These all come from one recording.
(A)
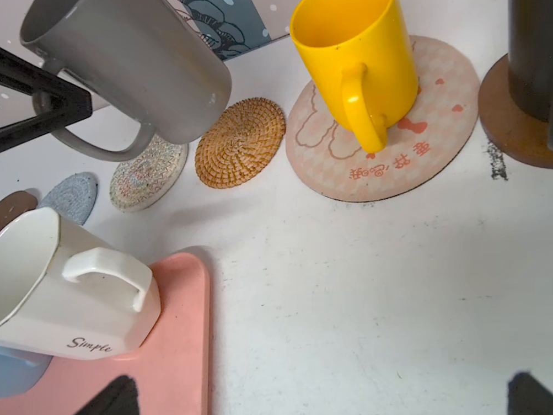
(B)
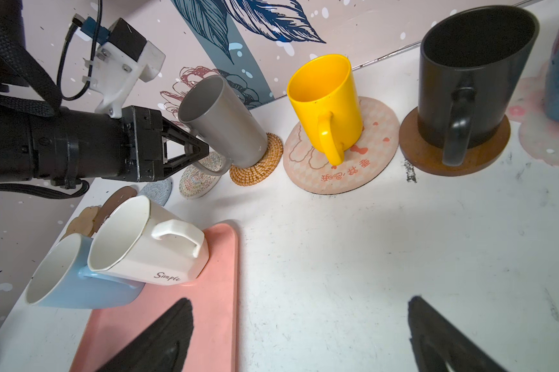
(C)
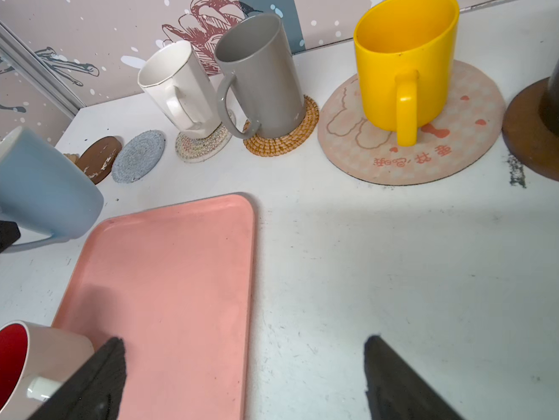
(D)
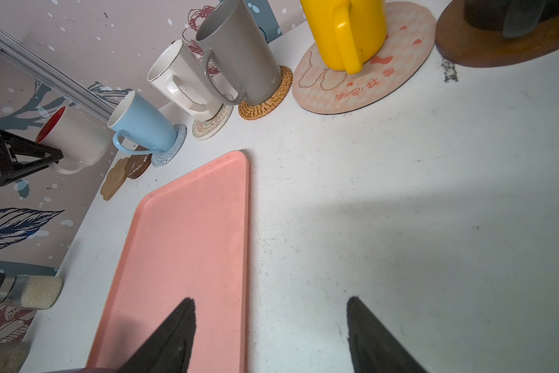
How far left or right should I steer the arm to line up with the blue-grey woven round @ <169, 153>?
213 mm to the left
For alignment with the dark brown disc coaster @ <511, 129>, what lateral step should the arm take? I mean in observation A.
137 mm to the right
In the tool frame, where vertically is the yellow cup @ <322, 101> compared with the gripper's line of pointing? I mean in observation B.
56 mm up
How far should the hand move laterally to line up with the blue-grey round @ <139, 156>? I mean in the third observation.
176 mm to the left
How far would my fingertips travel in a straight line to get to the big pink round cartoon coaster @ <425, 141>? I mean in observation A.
234 mm
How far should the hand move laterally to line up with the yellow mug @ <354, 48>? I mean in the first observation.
24 mm to the right
